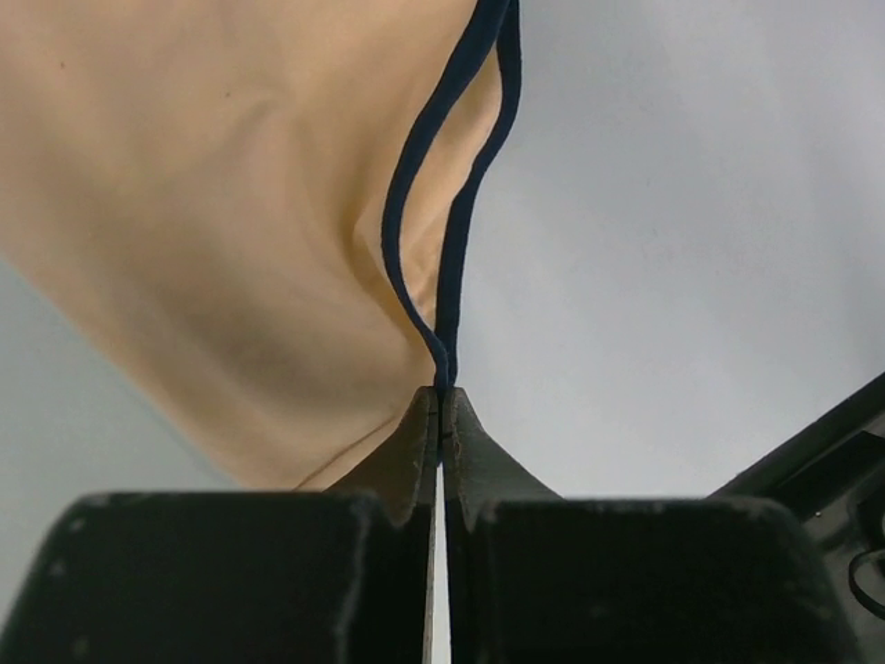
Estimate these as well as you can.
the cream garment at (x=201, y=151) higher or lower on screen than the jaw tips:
higher
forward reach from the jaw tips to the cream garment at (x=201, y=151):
47 mm
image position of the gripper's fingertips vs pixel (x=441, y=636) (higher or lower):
higher
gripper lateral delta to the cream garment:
64 mm left
